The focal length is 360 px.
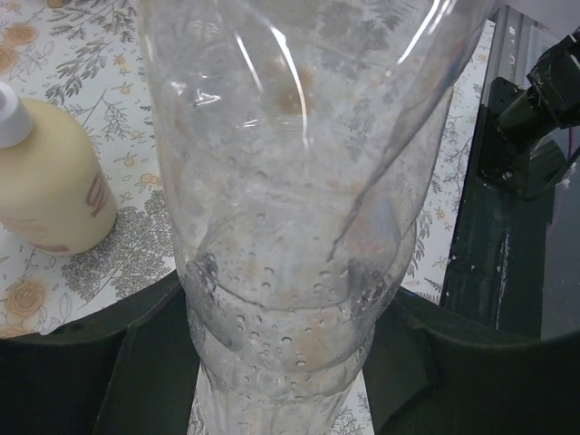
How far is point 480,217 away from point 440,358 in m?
0.427

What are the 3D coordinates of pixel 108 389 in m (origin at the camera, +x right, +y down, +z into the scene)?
(-0.033, 0.032, 0.066)

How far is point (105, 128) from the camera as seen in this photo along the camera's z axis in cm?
35.4

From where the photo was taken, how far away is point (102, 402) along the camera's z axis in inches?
2.55

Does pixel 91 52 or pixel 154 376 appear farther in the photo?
pixel 91 52

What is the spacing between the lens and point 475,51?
55.6 cm

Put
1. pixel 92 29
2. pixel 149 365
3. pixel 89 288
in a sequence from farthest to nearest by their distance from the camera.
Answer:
pixel 92 29
pixel 89 288
pixel 149 365

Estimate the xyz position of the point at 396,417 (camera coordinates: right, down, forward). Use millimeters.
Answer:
(29, 49, 89)

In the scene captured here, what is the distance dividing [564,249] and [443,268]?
18.9 centimetres

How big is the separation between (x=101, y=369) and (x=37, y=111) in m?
0.207

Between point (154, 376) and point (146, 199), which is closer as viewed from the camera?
point (154, 376)

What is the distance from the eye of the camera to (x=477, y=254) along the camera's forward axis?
1.344ft

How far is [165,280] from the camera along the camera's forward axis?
114 mm

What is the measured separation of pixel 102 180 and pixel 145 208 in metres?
0.072

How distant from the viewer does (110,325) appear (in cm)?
7.7

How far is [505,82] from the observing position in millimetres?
532

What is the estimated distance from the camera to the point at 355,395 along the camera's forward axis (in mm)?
315

